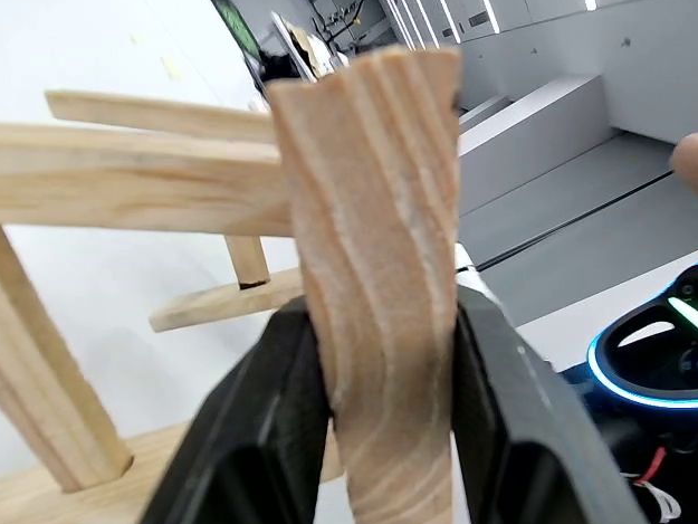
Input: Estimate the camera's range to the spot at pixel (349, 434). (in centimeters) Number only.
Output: 7.4
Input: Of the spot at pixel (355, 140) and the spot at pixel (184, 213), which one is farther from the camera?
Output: spot at pixel (184, 213)
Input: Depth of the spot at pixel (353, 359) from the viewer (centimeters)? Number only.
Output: 6.8
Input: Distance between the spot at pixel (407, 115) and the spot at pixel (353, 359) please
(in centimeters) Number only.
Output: 4.8
